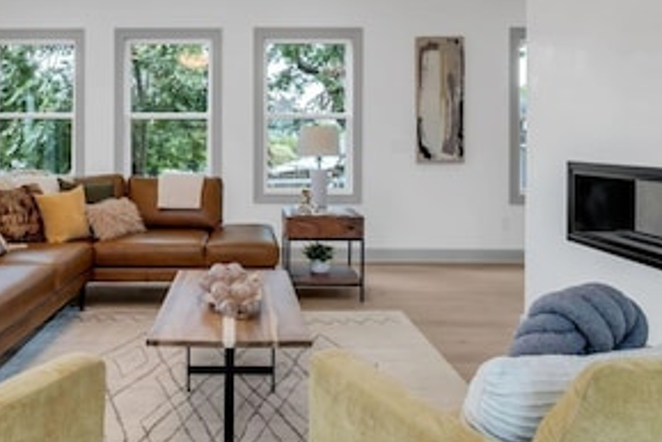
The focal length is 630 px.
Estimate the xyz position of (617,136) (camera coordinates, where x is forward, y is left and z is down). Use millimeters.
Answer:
(3100, -1267, -410)

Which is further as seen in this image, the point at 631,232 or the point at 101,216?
the point at 101,216

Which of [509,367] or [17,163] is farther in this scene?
[17,163]

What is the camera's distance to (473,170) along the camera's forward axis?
20.6ft

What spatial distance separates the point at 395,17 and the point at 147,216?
2969mm

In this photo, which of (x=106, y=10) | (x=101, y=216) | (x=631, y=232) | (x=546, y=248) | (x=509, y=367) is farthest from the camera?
(x=106, y=10)

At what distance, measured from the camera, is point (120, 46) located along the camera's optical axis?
223 inches

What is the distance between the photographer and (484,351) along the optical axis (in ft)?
12.7

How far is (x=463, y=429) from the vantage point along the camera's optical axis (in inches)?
49.8

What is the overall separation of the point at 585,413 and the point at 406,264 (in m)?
5.05

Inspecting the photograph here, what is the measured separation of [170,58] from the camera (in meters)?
5.84

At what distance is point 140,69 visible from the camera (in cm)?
582

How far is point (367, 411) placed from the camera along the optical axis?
55.8 inches

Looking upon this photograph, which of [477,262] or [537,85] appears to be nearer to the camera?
[537,85]

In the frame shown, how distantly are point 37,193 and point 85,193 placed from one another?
0.54 meters

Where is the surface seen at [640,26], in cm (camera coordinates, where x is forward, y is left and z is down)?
(287, -129, -85)

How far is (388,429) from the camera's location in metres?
1.36

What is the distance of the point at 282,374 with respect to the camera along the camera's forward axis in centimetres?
329

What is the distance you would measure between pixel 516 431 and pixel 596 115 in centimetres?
230

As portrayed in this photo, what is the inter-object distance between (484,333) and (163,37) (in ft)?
12.5

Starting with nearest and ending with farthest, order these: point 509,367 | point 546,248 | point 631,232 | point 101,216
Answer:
point 509,367 < point 631,232 < point 546,248 < point 101,216

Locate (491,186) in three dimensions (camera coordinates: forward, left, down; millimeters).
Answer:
(6303, -1455, -367)

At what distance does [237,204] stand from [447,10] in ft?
8.92
